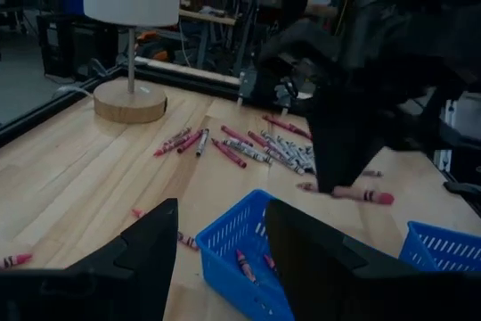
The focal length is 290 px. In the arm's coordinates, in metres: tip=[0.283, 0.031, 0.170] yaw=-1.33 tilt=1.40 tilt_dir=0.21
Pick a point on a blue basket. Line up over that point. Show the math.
Blue basket: pixel (439, 249)
Where the gripper would land: below the image
Offset right in the image ≈ 0.283 m
Offset up in the image ≈ 0.147 m
Image right, in the arm's axes = (cos(yaw), sin(yaw)) = (cos(-1.33), sin(-1.33)) = (0.238, -0.971)
Image up, in the arm's axes = (-sin(yaw), cos(yaw)) = (0.971, 0.238)
Move = offset right · image right + offset up · image up = 0.283 · (0.238, -0.971) + 0.147 · (0.971, 0.238) = (0.210, -0.240) m
Goal = tip + move = (0.283, 0.031) + (0.210, -0.240) = (0.493, -0.209) m
Length of the move = √(0.210² + (-0.240)²) = 0.319 m
Lined up already (within 0.02 m)? 0.319 ≥ 0.02, so no
